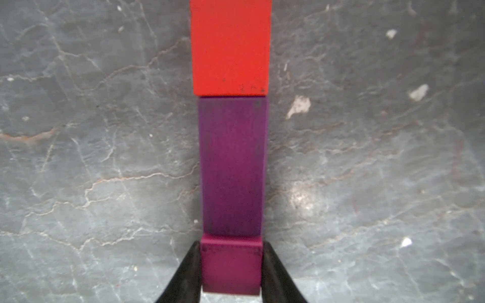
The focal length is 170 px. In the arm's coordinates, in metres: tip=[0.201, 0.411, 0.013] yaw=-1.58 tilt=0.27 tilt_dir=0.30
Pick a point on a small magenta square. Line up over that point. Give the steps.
Small magenta square: pixel (231, 258)
Where the gripper would land: (236, 248)
Error right in the image ≈ -0.001 m
Error up in the image ≈ 0.008 m (measured parallel to the ground, though from here the point appears below the landing spot)
Image right, in the arm's axes = (cos(yaw), sin(yaw)) = (cos(-1.58), sin(-1.58)) = (-0.009, -1.000)
Image up, in the arm's axes = (-sin(yaw), cos(yaw)) = (1.000, -0.009)
Move = error right * image right + error up * image up = -0.001 * (-0.009, -1.000) + 0.008 * (1.000, -0.009) = (0.008, 0.001) m
Target = tip + move = (0.201, 0.411) + (0.008, 0.001) = (0.209, 0.412) m
Length of the move = sqrt(0.008^2 + 0.001^2) = 0.008 m
Lined up before moving (within 0.02 m)? 0.008 < 0.02, so yes
